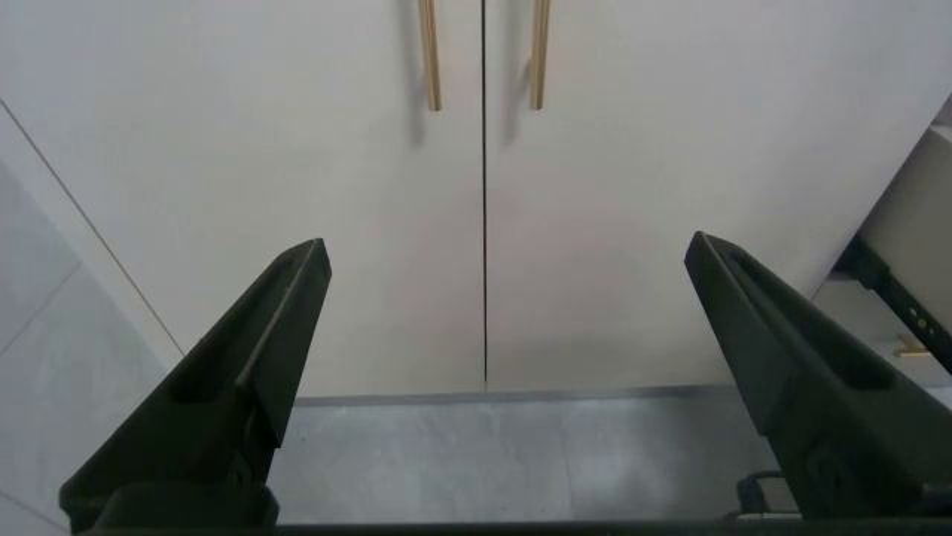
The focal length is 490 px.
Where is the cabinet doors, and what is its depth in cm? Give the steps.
Location: (640, 224)
Edges: (488, 195), (881, 195)
Span in the image = 881 - 488 = 393 px
Physical span ≈ 34.7 cm
Distance from the camera = focal length · physical span / span in the image = 490 · 34.7 / 393 = 43.3 cm
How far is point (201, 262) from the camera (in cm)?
47.2
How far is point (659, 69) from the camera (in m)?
0.344
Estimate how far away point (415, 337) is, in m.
0.548
